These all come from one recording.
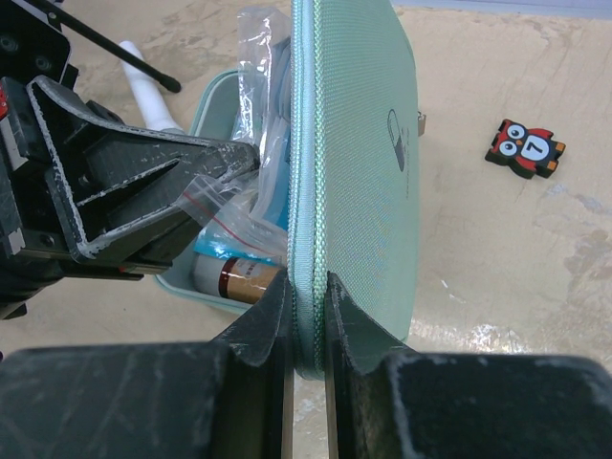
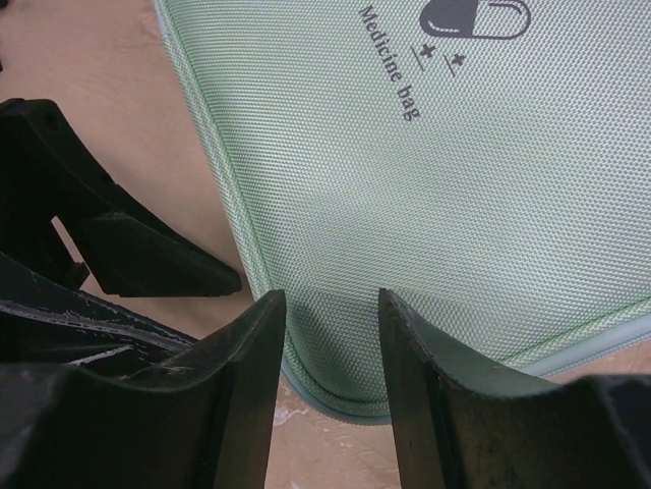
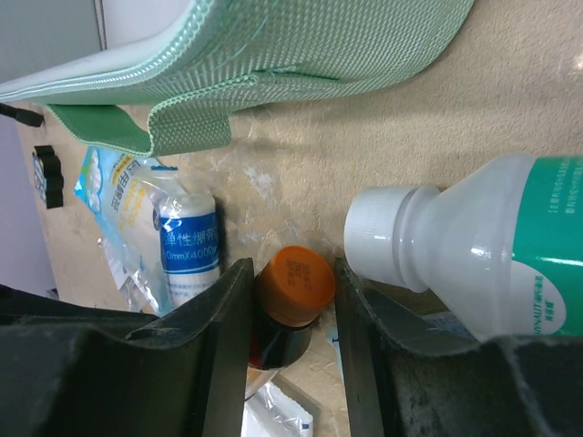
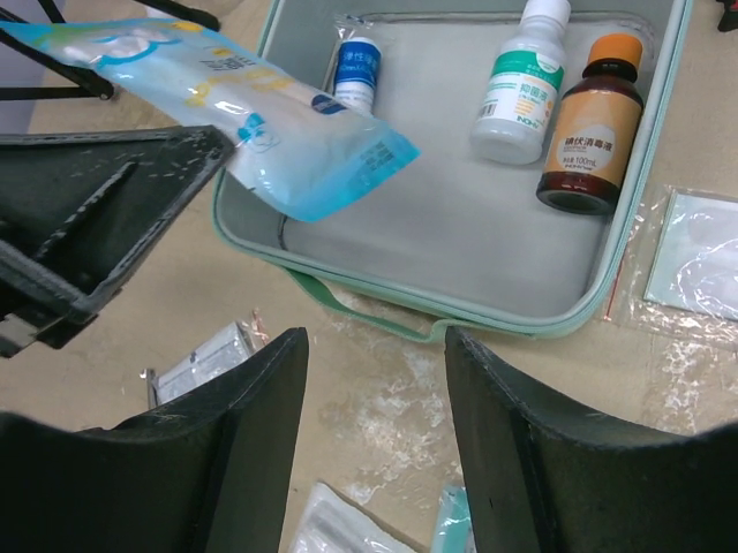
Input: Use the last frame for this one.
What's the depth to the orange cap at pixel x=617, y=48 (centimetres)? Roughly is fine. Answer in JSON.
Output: {"value_cm": 26}
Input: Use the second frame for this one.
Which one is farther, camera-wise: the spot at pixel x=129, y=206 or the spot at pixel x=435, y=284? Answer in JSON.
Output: {"value": "spot at pixel x=129, y=206"}
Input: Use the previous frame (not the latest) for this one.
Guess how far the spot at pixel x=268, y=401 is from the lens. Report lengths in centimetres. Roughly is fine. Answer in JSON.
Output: {"value_cm": 20}
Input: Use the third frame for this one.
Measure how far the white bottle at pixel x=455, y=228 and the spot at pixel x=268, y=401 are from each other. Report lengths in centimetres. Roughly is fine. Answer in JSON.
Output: {"value_cm": 17}
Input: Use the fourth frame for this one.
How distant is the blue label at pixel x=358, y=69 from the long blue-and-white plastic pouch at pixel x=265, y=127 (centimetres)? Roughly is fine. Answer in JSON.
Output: {"value_cm": 18}
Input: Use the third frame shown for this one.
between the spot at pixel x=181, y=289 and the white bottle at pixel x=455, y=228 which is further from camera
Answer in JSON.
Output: {"value": "spot at pixel x=181, y=289"}
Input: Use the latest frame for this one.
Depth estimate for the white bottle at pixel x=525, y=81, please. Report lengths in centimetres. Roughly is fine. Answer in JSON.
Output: {"value_cm": 27}
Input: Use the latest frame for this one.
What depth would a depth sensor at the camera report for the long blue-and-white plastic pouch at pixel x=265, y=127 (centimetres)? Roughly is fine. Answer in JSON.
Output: {"value_cm": 18}
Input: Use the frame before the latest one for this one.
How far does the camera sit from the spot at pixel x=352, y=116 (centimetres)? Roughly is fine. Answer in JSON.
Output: {"value_cm": 13}
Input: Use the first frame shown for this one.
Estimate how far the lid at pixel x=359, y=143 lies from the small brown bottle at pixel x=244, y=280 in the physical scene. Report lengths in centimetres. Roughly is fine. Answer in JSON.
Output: {"value_cm": 24}
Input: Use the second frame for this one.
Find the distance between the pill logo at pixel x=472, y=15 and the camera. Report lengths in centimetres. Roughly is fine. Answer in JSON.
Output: {"value_cm": 15}
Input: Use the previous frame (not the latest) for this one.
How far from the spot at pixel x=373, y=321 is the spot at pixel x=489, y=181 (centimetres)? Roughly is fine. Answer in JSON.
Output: {"value_cm": 4}
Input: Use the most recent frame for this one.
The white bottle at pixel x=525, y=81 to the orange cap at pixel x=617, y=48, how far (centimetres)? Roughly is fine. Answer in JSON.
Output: {"value_cm": 5}
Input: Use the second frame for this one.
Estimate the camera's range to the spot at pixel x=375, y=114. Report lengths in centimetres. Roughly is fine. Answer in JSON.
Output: {"value_cm": 16}
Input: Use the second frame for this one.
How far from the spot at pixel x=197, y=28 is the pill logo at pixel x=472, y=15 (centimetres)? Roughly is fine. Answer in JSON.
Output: {"value_cm": 12}
